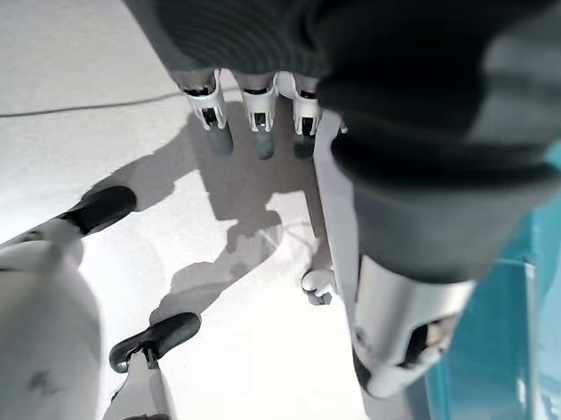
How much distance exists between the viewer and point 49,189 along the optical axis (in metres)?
0.534

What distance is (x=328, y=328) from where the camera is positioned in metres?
0.853

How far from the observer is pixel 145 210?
0.612 meters

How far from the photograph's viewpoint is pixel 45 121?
53.4 centimetres

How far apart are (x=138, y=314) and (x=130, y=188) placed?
0.941 ft

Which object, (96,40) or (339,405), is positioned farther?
(339,405)

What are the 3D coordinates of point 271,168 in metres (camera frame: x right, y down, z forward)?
(-0.026, -0.110, 0.735)

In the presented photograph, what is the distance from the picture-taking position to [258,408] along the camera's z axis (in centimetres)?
74.8

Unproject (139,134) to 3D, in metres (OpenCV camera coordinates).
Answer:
(-0.309, -0.162, 0.607)

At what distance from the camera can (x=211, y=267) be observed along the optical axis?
0.680 m

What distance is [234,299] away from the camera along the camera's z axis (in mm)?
709

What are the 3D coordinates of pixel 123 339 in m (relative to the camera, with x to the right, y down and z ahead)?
(-0.359, 0.295, 0.593)

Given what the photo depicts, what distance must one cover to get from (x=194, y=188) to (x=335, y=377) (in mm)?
758

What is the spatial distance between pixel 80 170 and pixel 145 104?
194mm

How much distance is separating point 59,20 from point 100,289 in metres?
0.530

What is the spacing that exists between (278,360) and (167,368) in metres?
0.312

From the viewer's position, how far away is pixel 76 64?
0.557 m

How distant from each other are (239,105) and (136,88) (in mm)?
225

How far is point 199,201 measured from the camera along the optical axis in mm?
664

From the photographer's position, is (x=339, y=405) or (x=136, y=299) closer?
(x=136, y=299)
